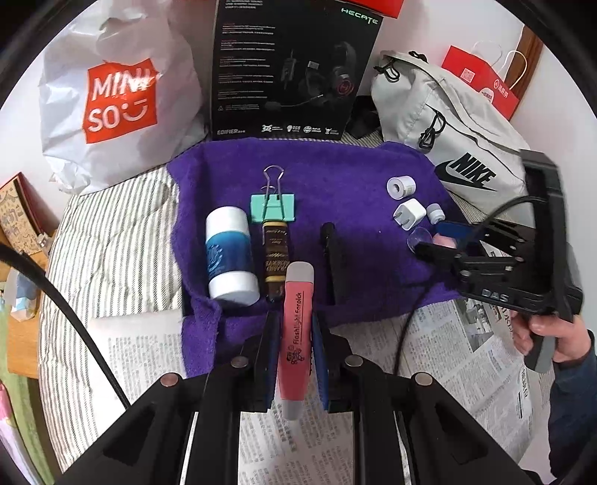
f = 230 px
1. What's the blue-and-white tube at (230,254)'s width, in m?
0.034 meters
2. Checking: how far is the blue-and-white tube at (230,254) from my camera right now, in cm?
15.6 centimeters
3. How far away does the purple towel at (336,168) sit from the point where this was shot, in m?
0.274 meters
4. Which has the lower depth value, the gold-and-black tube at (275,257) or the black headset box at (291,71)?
the gold-and-black tube
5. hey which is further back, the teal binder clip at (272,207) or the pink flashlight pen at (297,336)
the teal binder clip
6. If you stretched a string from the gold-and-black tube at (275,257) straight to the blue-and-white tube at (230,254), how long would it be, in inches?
1.7 inches
